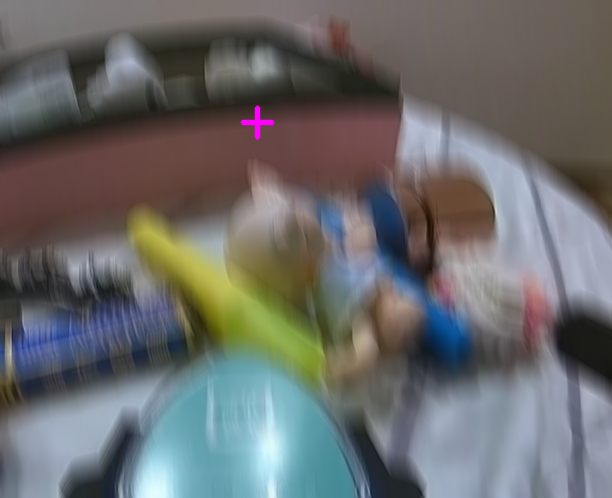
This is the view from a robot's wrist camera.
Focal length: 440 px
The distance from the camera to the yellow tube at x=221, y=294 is 137 millimeters.
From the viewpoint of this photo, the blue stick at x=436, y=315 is 146 millimeters away.
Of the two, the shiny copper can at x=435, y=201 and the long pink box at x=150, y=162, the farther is the long pink box.
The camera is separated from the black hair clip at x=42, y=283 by 152 millimeters.
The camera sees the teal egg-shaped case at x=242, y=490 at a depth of 79 millimeters.
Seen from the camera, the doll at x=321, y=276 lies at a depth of 147 millimeters.
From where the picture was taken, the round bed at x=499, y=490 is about 110 millimeters away.
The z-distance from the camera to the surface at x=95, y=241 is 194 millimeters.
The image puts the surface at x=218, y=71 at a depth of 304 millimeters.
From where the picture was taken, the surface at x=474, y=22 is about 1524 millimeters away.
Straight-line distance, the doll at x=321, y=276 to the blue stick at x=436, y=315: 42 millimeters.
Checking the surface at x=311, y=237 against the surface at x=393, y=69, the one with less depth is the surface at x=311, y=237.
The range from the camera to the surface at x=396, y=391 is 139 millimeters.
